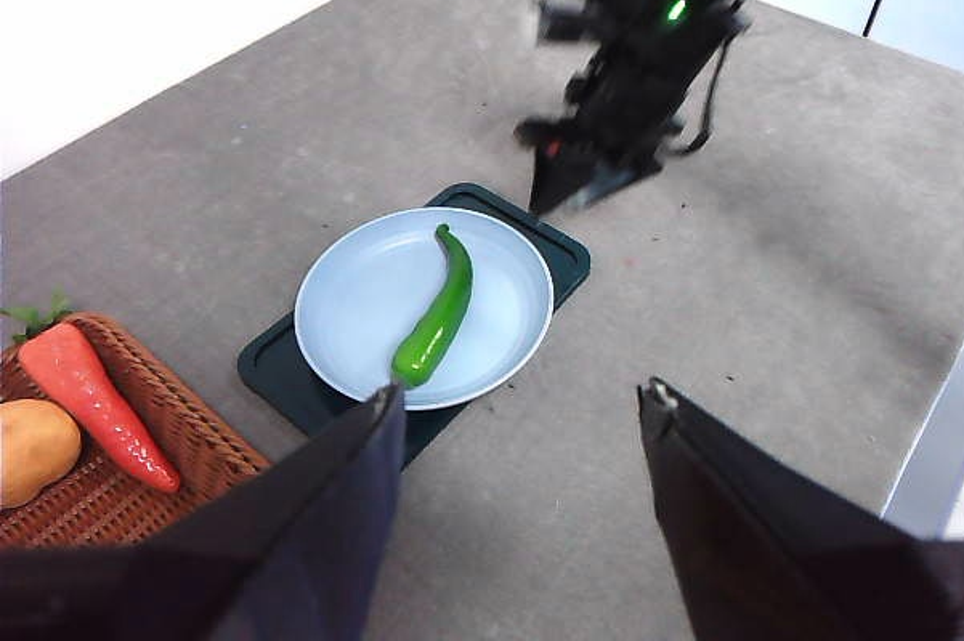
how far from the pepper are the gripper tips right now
roughly 438 millimeters

